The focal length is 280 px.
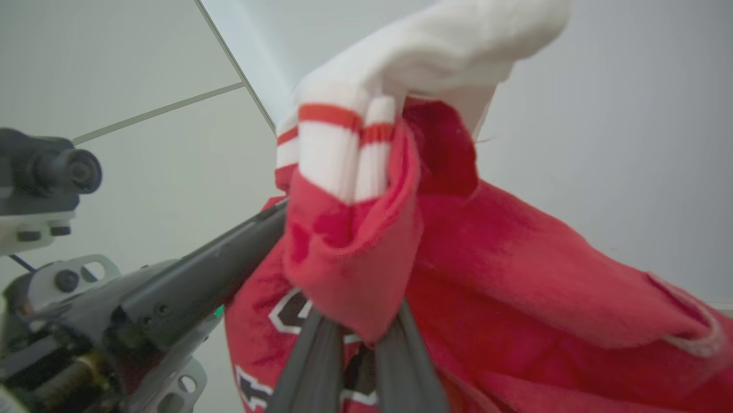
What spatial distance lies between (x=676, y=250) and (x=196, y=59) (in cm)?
111.7

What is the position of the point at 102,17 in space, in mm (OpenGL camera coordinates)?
(-458, 367, -455)

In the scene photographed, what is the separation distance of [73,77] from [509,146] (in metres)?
0.783

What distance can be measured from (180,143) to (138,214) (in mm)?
180

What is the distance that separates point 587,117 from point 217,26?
2.913 ft

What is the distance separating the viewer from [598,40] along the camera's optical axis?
0.393 m

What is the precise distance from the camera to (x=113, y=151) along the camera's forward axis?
459 mm

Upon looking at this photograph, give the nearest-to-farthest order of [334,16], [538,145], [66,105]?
[66,105], [538,145], [334,16]

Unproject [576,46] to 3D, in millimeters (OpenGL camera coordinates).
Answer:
(325, 280, -414)

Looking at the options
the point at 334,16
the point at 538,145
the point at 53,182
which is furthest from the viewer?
the point at 334,16

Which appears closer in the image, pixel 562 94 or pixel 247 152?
pixel 562 94

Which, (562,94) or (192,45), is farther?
(192,45)

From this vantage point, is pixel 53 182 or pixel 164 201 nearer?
pixel 53 182

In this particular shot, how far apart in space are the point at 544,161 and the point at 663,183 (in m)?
0.185

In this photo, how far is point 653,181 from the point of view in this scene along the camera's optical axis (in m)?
0.445

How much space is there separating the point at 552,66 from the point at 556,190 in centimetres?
23.5

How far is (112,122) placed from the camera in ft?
1.544

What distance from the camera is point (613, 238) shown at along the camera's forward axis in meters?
0.544

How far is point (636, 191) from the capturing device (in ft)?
1.547

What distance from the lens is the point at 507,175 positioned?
618 mm

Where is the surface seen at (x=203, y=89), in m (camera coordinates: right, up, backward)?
(-0.395, 0.339, -0.674)

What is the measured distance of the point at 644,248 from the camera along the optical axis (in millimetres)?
513

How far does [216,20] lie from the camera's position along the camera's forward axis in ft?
2.374
